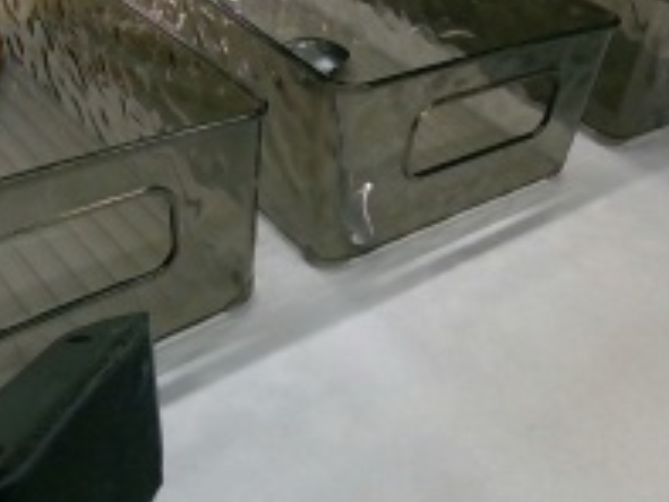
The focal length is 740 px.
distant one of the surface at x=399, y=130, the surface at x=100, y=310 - The surface at x=399, y=130
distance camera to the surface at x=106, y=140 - 322 millimeters
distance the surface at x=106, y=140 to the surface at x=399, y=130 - 134 millimeters
